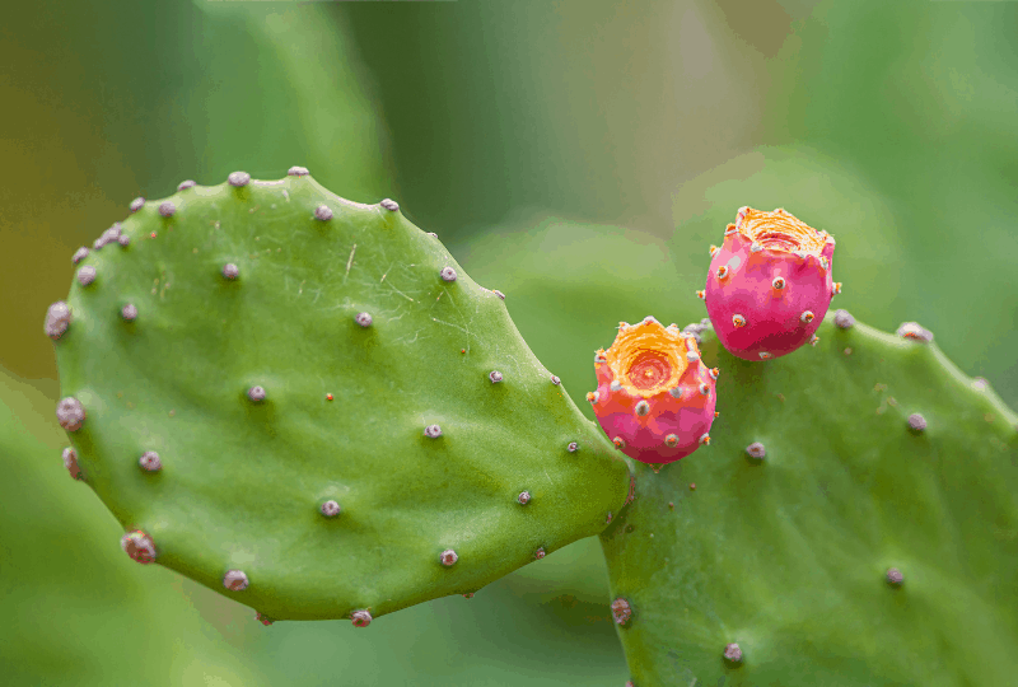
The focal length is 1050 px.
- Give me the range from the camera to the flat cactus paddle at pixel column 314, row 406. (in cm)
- roughly 29.7 centimeters
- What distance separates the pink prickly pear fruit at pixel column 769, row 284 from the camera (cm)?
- roughly 30.5 centimeters
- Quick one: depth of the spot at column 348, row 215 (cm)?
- roughly 30.5 centimeters
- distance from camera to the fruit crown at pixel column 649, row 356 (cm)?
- roughly 30.6 centimeters
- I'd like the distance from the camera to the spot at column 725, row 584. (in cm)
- roughly 33.3 centimeters
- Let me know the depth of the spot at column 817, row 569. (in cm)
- roughly 33.5 centimeters
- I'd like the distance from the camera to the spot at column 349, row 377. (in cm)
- roughly 30.1 centimeters
